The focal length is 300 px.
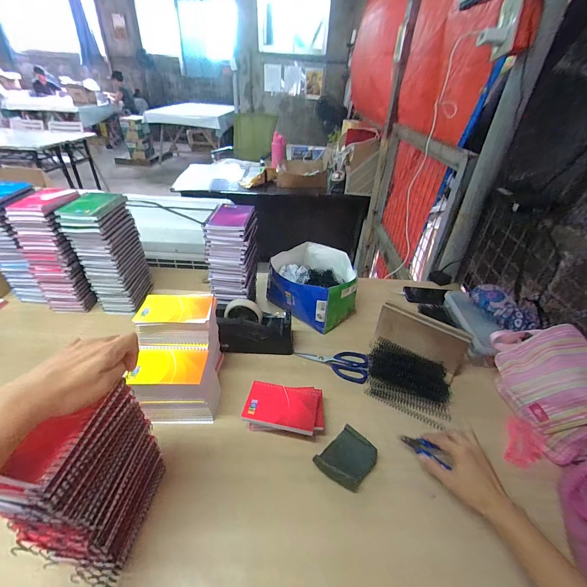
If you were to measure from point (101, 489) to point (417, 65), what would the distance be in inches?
73.36

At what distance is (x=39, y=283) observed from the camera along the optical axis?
78.4 centimetres

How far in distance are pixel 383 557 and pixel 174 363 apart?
1.492 ft

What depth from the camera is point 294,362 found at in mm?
717

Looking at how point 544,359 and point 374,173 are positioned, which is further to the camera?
point 374,173

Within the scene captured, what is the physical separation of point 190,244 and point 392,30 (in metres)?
1.943

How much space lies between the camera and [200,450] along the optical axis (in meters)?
0.523

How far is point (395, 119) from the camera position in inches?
71.44

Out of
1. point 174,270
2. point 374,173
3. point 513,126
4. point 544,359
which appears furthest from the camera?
point 374,173

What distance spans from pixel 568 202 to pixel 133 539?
0.980m

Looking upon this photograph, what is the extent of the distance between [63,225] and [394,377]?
32.93 inches

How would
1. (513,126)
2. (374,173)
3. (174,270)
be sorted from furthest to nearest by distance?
(374,173), (174,270), (513,126)

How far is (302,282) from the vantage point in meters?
0.876

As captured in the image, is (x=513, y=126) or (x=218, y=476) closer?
(x=218, y=476)

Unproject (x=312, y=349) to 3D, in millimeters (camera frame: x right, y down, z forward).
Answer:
(48, 145, 773)

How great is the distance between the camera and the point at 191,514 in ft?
1.466

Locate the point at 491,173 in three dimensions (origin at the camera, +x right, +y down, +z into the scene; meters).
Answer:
(0.570, -0.345, 0.852)

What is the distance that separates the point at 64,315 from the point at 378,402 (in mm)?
845

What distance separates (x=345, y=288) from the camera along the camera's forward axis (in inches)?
30.56

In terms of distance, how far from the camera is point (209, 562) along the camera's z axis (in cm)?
40.5

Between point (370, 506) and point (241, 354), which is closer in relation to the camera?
point (370, 506)

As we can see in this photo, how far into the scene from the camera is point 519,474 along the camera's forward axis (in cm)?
56.0

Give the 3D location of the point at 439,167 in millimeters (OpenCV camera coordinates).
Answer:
(583, -502, 1182)
